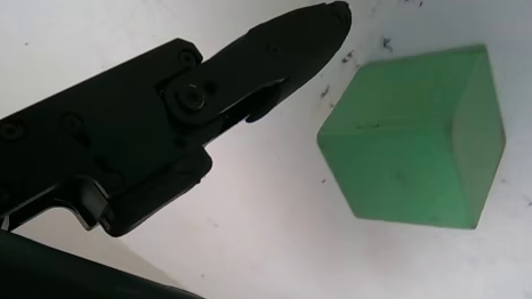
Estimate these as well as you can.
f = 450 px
Prompt: Tell me if the green block would slide into a 6 cm opening without touching the sides.
A: Yes B: No
Response: B

Prompt: How far back from the lens is the green block?
A: 14.8 cm B: 27.7 cm C: 51.9 cm D: 97.4 cm
Response: A

